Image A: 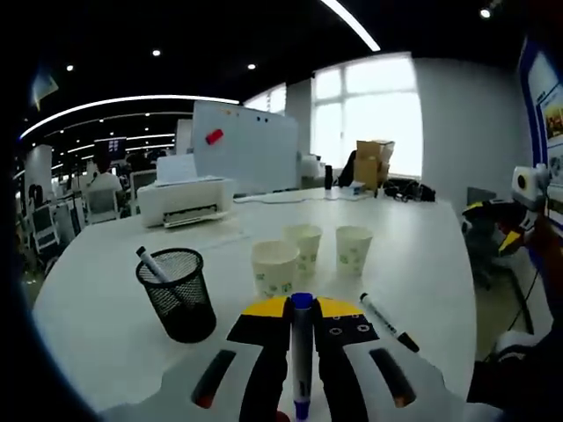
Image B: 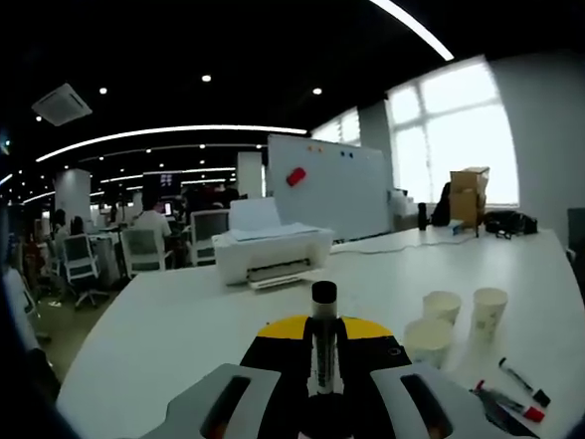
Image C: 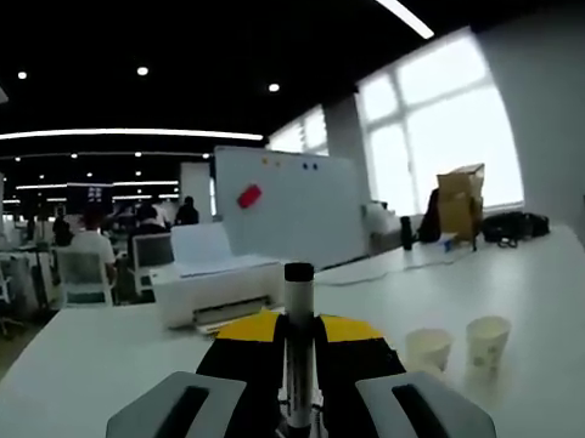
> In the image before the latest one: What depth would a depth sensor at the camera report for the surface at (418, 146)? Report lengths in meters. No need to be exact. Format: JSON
{"answer_m": 2.3}
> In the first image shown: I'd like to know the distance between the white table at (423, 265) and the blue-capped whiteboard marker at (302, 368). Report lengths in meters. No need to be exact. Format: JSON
{"answer_m": 0.4}
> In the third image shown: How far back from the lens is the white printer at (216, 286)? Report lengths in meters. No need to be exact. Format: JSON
{"answer_m": 0.7}
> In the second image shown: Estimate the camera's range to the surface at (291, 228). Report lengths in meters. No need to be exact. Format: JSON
{"answer_m": 0.8}
